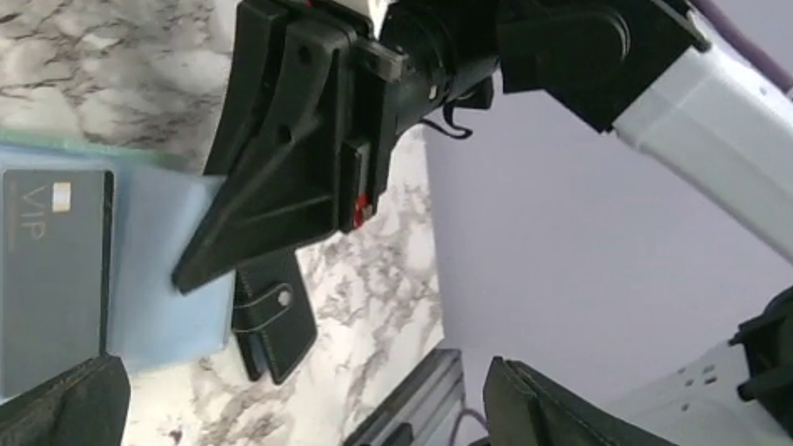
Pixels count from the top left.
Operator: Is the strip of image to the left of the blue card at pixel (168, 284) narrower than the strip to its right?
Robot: yes
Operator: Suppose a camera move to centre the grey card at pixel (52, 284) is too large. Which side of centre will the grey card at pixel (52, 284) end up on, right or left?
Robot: right
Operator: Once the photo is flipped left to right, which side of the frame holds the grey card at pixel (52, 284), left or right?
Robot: right
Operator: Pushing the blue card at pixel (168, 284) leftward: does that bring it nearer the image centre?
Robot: no
